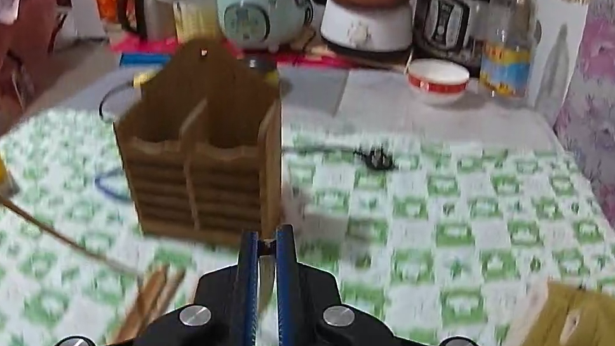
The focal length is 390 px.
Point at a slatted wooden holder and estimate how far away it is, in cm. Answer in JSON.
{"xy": [198, 142], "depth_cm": 34.5}
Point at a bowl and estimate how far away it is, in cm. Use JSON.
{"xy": [438, 81], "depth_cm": 64.3}
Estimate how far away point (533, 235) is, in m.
0.36
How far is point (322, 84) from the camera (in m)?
0.79
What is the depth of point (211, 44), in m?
0.35
